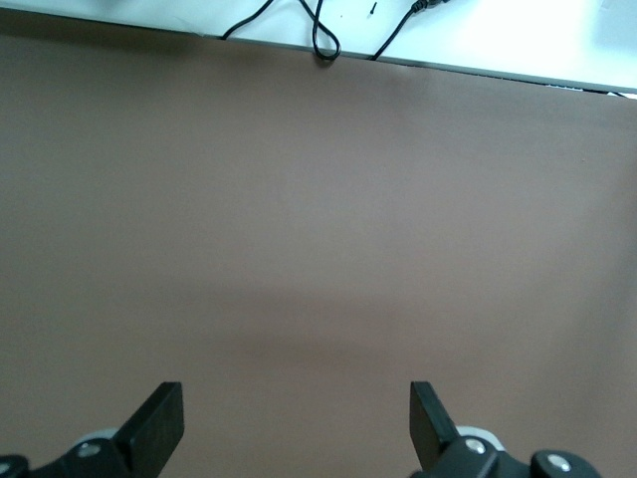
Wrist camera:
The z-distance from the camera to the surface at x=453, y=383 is 22.6 inches.
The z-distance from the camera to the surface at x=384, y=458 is 22.7 inches.
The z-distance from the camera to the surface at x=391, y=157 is 22.1 inches.
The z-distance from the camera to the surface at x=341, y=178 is 22.2 inches.
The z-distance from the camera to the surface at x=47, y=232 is 22.1 inches.
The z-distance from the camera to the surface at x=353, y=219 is 22.2 inches.
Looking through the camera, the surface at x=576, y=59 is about 22.0 inches away.
